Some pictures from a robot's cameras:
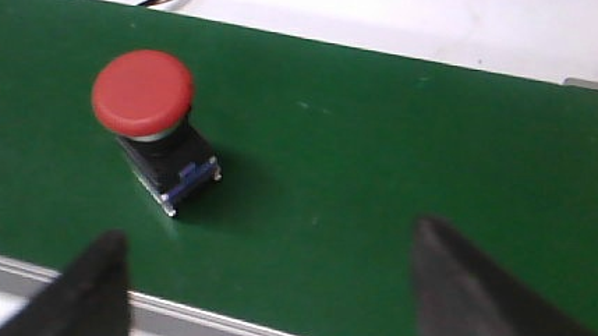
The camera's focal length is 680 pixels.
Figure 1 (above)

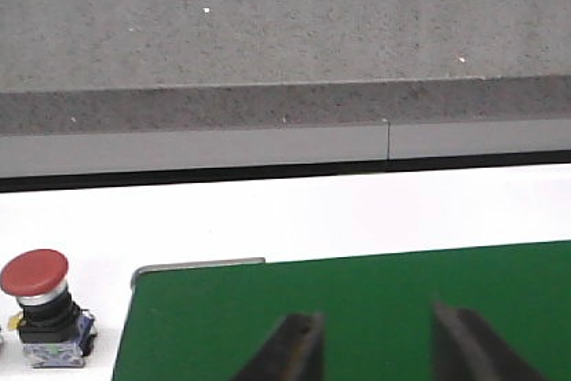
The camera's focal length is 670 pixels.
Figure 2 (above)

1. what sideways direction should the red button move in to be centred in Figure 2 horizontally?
right
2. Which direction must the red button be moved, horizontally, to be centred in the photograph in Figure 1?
right
